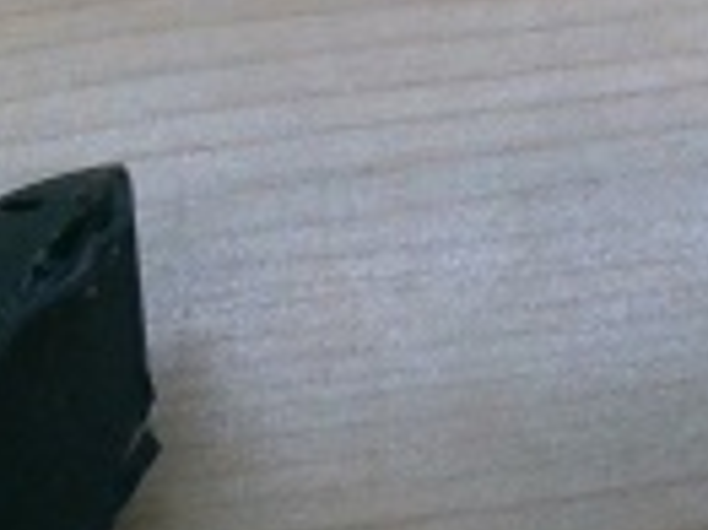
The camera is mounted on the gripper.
Question: Measure how far the surface at (651, 40) and the surface at (489, 440) are from each other. Reply in plain English.
Answer: Around 4.7 centimetres.

Question: Is the surface at (624, 289) farther from the camera than the surface at (35, 521)? (Y/N)
Answer: Y.

Question: How far is the surface at (494, 359) away from the surface at (35, 521)? Reply in plain English.
Answer: Just about 4.8 centimetres.

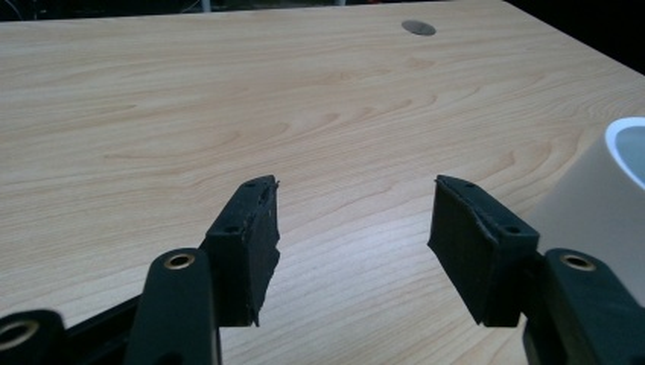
Question: Measure how far the surface at (320, 19) and the surface at (625, 174) are from each other. Reply in plain English.
Answer: Around 39.2 centimetres.

Question: Is the surface at (330, 312) farther from the camera than the surface at (320, 19)? (Y/N)
Answer: N.

Question: How far is the surface at (330, 312) away from the surface at (46, 113)? Reply in plain English.
Answer: Just about 26.9 centimetres.

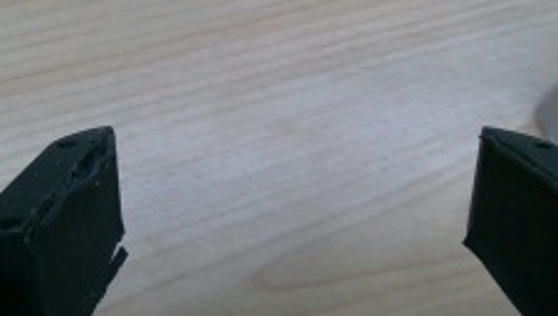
Question: Measure how far the surface at (25, 260) and the surface at (418, 159) are from each other. Reply in plain English.
Answer: Around 11.3 centimetres.

Question: Is the surface at (329, 58) farther from the camera than the surface at (248, 275)? (Y/N)
Answer: Y.

Question: How far is the surface at (248, 275) away from the surface at (127, 65)? Reply in plain English.
Answer: Just about 7.4 centimetres.

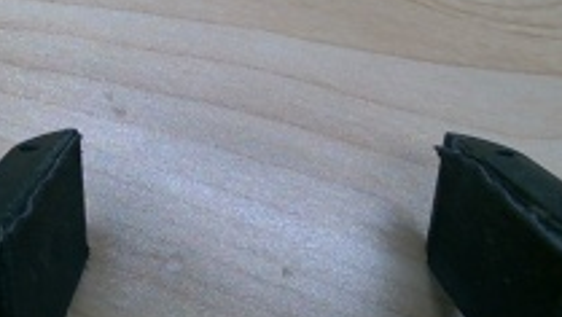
Question: Measure how far the surface at (439, 315) and the surface at (493, 197) are from each other. Reply in plain English.
Answer: Around 3.2 centimetres.

Question: How far is the surface at (133, 65) away from the surface at (165, 197)? Reply in plain English.
Answer: Just about 3.2 centimetres.

